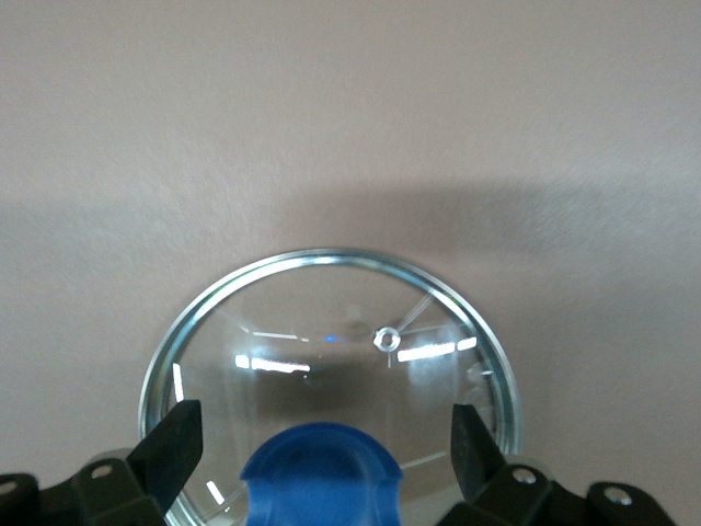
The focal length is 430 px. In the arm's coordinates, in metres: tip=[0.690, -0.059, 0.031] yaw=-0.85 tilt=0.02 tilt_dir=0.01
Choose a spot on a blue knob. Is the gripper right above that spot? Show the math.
Blue knob: pixel (323, 487)
Where the gripper would land: (327, 428)
Gap right in the image ≈ 0.000 m
Gap up in the image ≈ -0.006 m
Image right, in the arm's axes = (cos(yaw), sin(yaw)) = (cos(-0.85), sin(-0.85)) = (0.660, -0.751)
Image up, in the arm's axes = (-sin(yaw), cos(yaw)) = (0.751, 0.660)
Move = gap right · image right + gap up · image up = 0.000 · (0.660, -0.751) + (-0.006) · (0.751, 0.660) = (-0.005, -0.004) m
Target = tip + move = (0.690, -0.059) + (-0.005, -0.004) = (0.685, -0.063) m
Length of the move = √((-0.005)² + (-0.004)²) = 0.006 m
Lined up (within 0.02 m)? 0.006 < 0.02, so yes
